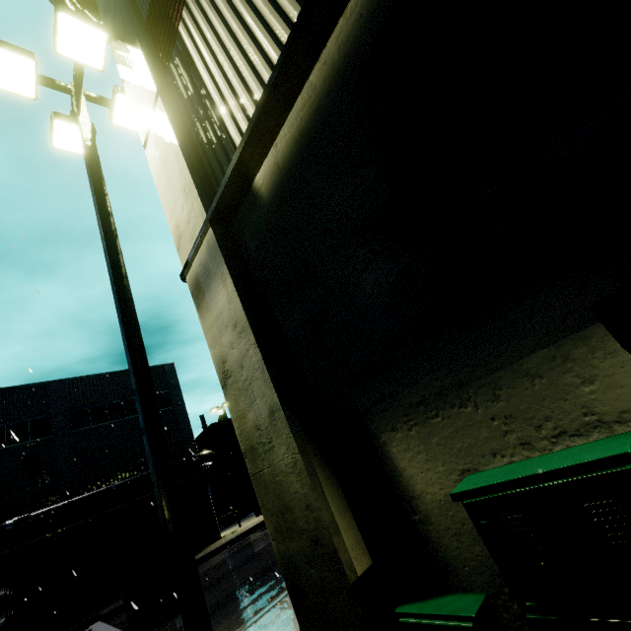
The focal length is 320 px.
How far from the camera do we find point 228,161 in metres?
3.48

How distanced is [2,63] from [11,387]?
25.0 metres

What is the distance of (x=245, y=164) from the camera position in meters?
2.94

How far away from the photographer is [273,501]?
9.18ft

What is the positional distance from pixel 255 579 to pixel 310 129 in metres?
13.0

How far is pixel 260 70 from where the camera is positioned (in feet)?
9.73

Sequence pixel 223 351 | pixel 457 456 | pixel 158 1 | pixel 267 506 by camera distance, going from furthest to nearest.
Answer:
1. pixel 158 1
2. pixel 223 351
3. pixel 267 506
4. pixel 457 456

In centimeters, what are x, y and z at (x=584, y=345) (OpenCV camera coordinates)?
(117, 13, 137)

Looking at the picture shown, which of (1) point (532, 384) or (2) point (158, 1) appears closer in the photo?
(1) point (532, 384)

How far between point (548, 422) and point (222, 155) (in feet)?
12.4

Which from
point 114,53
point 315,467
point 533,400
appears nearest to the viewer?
point 533,400

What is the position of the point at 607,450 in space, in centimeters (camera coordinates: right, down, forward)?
(112, 51, 121)

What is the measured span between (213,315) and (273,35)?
2.69 metres

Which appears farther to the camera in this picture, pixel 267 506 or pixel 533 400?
pixel 267 506

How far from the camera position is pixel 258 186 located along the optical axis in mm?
3086

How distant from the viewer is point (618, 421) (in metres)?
1.31

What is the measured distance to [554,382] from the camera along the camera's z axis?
1.46 m

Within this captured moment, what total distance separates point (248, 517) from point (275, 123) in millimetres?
37691

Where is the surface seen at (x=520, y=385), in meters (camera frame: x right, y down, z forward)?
(1.01, 0.34, 1.56)

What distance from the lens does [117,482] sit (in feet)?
70.0

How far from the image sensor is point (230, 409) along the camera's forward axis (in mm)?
3297

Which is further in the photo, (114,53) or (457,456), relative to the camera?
(114,53)

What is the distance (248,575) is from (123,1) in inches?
622
